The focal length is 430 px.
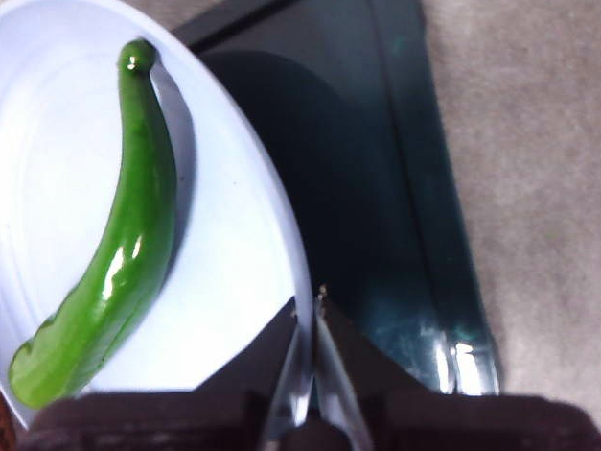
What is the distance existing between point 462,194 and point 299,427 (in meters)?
0.09

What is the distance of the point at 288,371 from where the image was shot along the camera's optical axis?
9.6 centimetres

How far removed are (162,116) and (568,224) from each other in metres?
0.12

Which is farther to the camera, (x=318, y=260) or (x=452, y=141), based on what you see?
(x=318, y=260)

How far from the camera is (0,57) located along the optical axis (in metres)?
0.16

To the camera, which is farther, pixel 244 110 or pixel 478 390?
pixel 244 110

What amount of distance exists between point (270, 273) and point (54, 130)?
11.2 centimetres

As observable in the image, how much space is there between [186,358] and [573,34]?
0.542 ft

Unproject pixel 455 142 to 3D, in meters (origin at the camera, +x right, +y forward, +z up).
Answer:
(0.047, 0.131, 0.025)

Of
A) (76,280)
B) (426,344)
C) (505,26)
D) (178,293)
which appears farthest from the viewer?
(76,280)

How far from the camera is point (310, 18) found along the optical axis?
0.15m

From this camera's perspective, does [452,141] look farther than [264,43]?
No

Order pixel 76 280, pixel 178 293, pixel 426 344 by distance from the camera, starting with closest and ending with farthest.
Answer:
pixel 426 344
pixel 178 293
pixel 76 280

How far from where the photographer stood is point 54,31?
5.81 inches

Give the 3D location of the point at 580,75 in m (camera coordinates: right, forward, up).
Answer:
(0.074, 0.113, 0.040)

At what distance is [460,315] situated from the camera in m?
0.13

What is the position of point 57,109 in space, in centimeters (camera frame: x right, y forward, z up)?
(-9.6, 17.3, 4.6)

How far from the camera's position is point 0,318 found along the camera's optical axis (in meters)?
0.22

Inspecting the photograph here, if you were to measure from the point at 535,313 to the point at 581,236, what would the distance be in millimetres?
26

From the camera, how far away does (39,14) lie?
141 mm

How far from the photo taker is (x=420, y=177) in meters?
0.13

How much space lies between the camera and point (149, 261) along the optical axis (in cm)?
14.4
